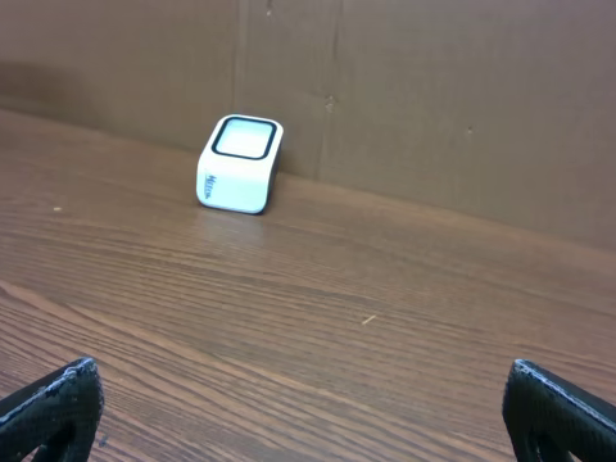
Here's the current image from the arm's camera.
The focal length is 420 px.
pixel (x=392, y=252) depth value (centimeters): 48.0
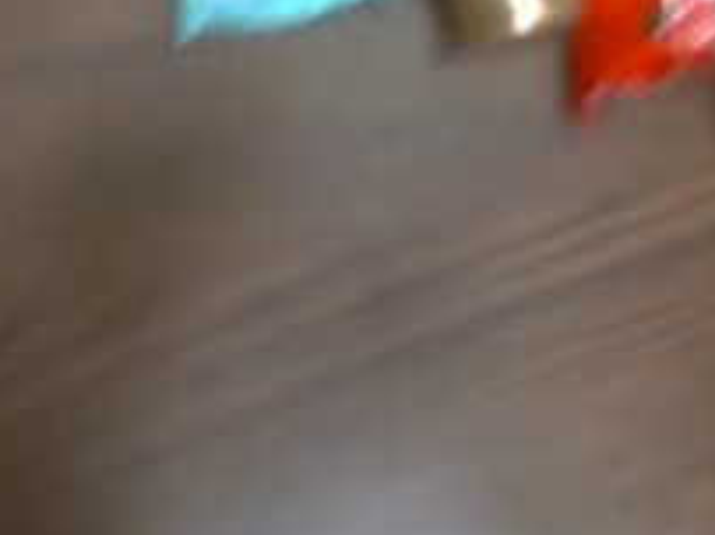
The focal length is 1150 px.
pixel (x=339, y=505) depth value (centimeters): 44.7
